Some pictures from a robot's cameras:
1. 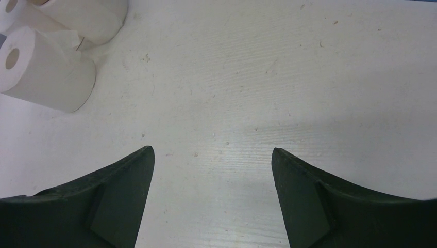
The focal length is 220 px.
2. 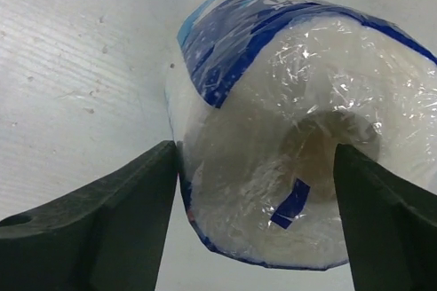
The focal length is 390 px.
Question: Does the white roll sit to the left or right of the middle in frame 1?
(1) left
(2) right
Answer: (1) left

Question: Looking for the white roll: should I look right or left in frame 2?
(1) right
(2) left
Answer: (1) right

